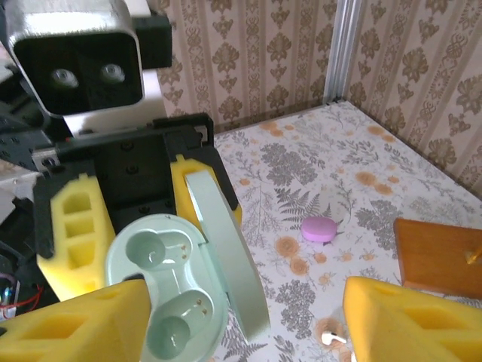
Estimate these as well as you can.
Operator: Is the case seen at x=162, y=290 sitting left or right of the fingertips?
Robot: left
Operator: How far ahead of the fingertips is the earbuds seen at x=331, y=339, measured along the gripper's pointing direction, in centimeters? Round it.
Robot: 19 cm
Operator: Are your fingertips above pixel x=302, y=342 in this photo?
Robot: yes
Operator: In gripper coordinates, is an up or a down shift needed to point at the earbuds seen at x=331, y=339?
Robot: down
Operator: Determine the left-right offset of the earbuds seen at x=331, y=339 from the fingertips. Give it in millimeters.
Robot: right 119 mm
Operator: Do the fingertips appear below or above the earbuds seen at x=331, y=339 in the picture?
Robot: above
